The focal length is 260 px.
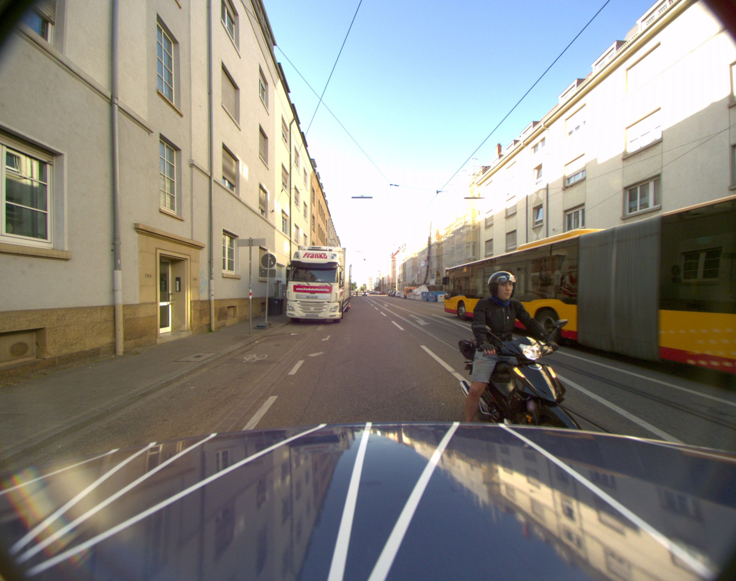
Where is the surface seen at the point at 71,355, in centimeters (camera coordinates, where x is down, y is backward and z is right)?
(114, -472, -544)

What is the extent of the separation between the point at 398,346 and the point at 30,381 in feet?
23.5

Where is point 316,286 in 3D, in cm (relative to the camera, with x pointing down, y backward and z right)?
(-30, -1145, -235)

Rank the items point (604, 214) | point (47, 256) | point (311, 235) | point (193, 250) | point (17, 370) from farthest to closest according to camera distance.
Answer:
point (311, 235)
point (604, 214)
point (193, 250)
point (47, 256)
point (17, 370)

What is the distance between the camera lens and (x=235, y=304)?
11.0 metres

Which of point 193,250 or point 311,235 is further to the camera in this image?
point 311,235

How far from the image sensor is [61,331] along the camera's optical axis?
455 centimetres

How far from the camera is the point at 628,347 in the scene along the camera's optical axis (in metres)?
5.02

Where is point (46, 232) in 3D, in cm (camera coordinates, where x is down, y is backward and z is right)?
(-106, -450, -562)

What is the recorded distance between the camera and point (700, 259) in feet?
13.0

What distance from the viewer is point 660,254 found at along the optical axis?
449cm

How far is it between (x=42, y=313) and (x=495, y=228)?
102 ft

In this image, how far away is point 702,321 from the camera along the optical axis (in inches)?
155

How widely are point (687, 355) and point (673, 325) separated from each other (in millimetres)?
498

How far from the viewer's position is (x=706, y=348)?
12.8 feet

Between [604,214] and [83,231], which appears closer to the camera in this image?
[83,231]

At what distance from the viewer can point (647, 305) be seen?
466cm

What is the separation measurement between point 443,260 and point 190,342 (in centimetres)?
3540

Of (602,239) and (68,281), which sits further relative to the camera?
(602,239)

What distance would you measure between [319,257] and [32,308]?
8.37 metres

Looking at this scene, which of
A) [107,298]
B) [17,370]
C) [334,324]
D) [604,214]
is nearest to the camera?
[17,370]

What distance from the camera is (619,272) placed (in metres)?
5.17

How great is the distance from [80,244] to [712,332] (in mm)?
10702
